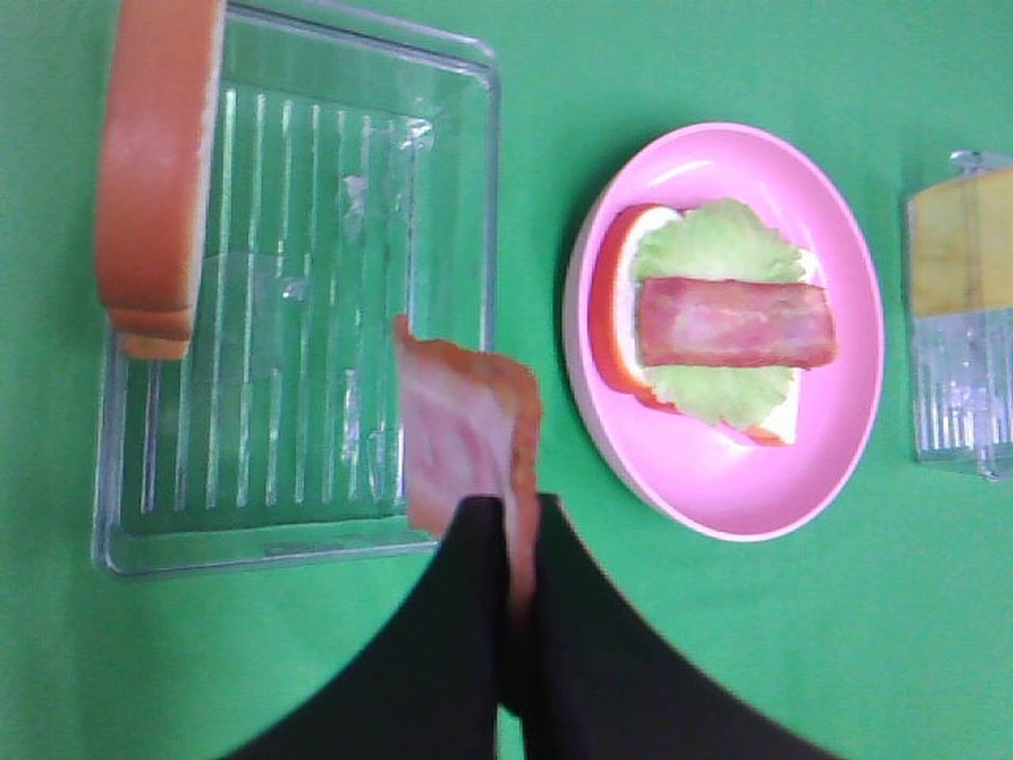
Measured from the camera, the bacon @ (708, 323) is 15.0 inches away.
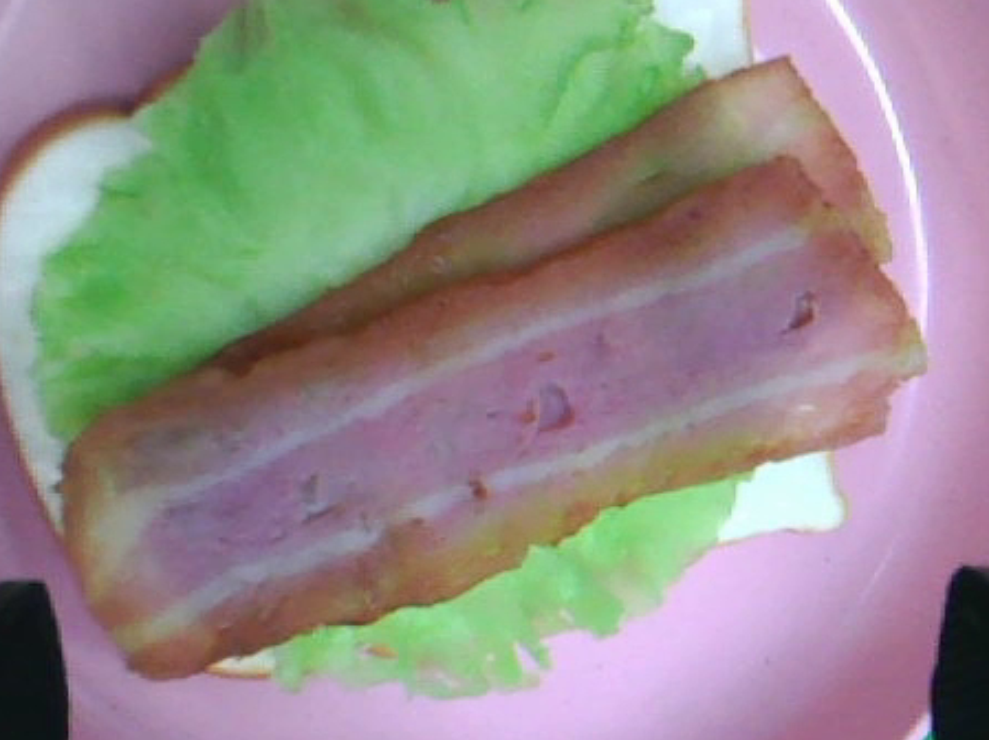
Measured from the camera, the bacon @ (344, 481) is 6.5 inches away.
